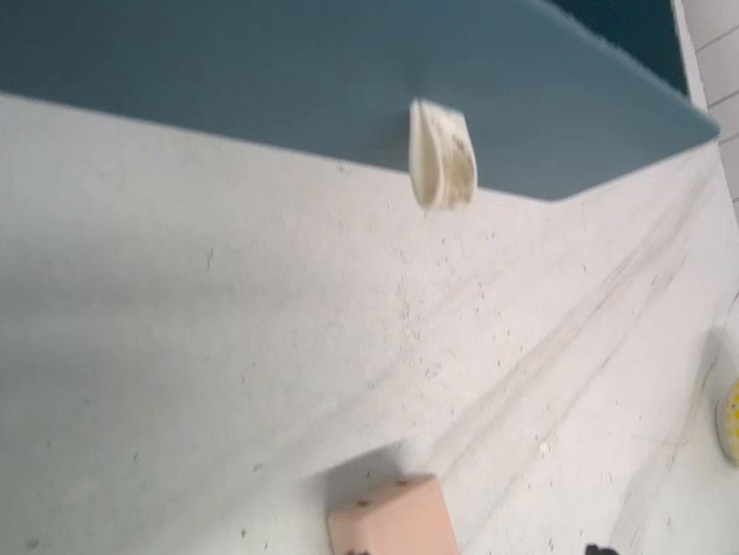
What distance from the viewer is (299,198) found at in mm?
208

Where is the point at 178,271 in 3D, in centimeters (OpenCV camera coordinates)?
(-6.2, -0.1, 17.7)

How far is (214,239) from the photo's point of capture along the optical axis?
0.186m

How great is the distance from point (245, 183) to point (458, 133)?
11.1cm

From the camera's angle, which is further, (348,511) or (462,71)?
(348,511)

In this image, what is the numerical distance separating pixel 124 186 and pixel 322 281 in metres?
0.072

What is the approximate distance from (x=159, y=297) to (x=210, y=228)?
0.029 meters

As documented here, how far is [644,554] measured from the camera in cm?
28.4

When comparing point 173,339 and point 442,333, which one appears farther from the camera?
point 442,333

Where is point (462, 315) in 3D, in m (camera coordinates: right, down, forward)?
(0.051, 0.019, 0.242)

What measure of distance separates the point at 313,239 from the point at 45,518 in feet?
0.384

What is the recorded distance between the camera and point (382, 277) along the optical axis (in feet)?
0.724

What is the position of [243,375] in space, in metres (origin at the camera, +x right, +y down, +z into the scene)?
(-0.042, 0.033, 0.180)

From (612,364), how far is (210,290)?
0.880 ft

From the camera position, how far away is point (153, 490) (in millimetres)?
159

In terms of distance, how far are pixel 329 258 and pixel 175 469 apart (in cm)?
9.0

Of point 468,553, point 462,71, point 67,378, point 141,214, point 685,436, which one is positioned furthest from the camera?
point 685,436

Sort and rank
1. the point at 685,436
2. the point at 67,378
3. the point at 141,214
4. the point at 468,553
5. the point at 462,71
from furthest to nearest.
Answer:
the point at 685,436 > the point at 468,553 > the point at 141,214 > the point at 67,378 > the point at 462,71

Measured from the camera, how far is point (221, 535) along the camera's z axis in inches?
6.47

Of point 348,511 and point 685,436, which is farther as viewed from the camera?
point 685,436

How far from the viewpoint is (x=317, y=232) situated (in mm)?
208

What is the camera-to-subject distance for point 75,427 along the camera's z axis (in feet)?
0.505

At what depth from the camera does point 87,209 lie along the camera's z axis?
0.169m
